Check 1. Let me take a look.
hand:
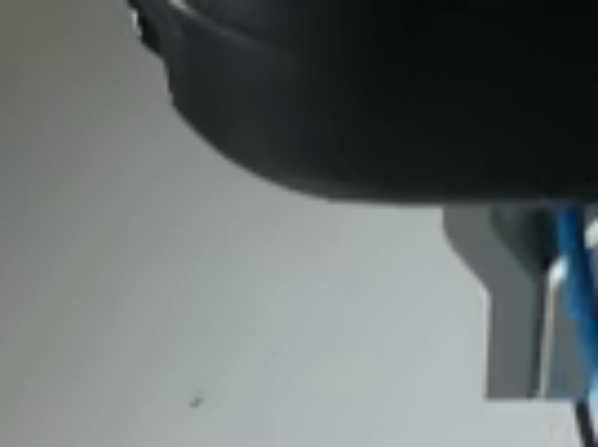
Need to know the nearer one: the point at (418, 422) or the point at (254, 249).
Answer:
The point at (418, 422), I think.
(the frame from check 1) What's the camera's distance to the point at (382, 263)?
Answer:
Looks like 4.5 feet.
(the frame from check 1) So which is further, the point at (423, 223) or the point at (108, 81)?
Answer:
The point at (108, 81) is further.
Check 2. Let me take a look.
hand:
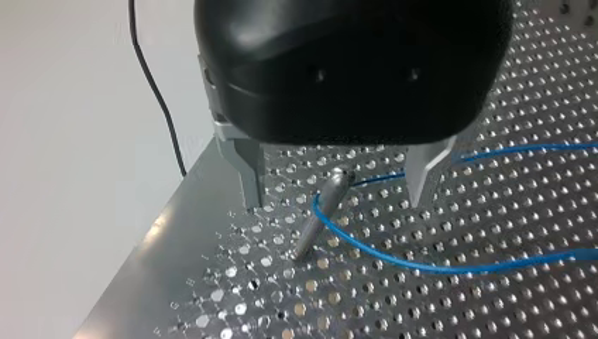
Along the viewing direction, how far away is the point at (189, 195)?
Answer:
1.1 feet from the camera.
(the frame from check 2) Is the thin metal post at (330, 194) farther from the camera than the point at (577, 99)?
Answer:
no
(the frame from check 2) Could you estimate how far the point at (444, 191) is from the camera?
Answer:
It's 1.3 feet away.
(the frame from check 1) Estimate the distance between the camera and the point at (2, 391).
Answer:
Close to 5.1 feet.
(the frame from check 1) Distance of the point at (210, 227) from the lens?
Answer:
It's 5.0 feet away.
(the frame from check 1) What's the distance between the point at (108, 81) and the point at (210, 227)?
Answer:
approx 1.1 feet
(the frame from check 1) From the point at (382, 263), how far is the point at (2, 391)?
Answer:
1.6 feet
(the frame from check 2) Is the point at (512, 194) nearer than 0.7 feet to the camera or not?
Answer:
no
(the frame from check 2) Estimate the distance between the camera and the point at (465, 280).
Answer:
1.2 feet from the camera.
